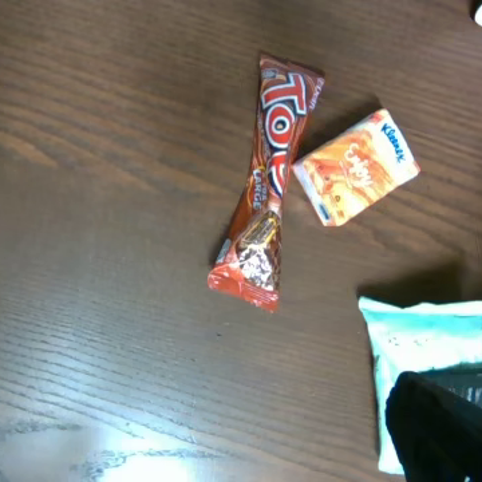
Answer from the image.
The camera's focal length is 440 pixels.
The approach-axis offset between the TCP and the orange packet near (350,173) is 22cm.
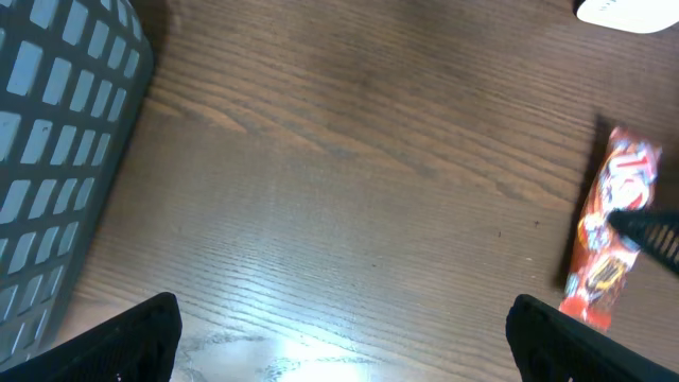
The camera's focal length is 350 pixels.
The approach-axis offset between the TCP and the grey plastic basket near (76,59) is 15cm.
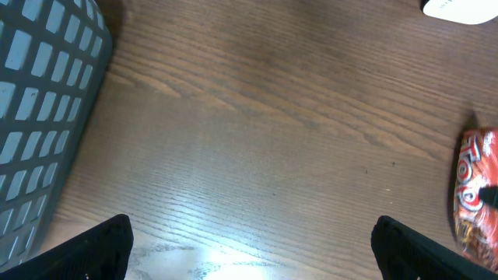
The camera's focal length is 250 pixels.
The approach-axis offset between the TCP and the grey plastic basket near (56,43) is 15cm.
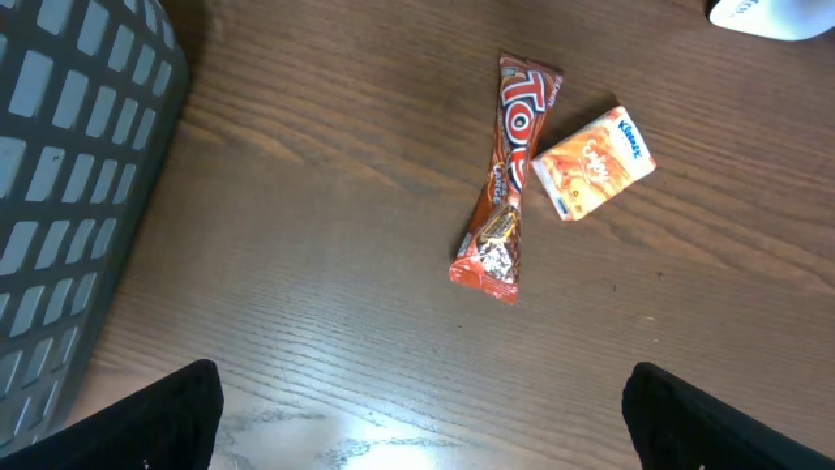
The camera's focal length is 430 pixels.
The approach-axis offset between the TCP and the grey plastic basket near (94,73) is 15cm.
